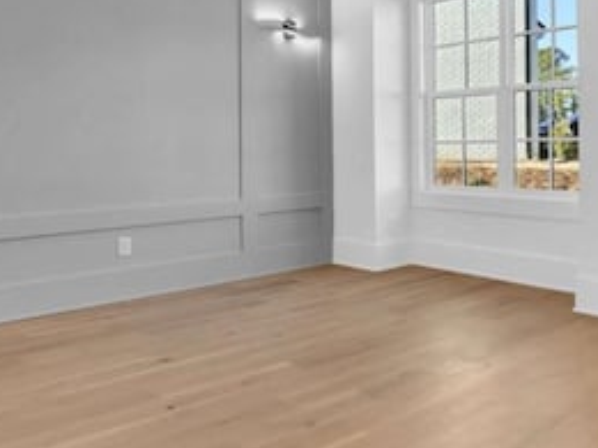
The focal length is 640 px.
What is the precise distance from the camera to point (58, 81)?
5.00 meters

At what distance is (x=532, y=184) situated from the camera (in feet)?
16.5

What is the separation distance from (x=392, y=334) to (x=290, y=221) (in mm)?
2386

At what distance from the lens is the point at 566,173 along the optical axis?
15.7ft

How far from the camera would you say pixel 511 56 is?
504 cm

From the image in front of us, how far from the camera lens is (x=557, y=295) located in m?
4.60

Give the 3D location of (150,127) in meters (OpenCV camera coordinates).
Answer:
(-1.08, -0.78, 5.39)

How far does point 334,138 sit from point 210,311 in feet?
7.01

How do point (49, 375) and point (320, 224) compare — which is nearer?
point (49, 375)

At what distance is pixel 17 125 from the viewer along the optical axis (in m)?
4.88

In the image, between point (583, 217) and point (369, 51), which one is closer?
point (583, 217)

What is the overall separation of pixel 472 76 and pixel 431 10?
819mm

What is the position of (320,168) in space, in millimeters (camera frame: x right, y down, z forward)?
(247, -539, 6274)

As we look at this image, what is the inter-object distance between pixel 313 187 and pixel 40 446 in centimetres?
369

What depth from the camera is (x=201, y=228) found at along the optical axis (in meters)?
5.72

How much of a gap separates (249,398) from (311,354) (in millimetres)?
599

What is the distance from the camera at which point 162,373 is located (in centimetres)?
369

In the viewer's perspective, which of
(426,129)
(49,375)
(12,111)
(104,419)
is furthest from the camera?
(426,129)

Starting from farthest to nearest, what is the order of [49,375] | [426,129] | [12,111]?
[426,129], [12,111], [49,375]

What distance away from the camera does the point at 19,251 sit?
16.4 ft

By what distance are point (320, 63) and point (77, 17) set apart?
6.92 feet

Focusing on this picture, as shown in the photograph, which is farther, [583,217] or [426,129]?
[426,129]

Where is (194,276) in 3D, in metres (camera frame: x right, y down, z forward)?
(-0.77, 0.40, 5.69)
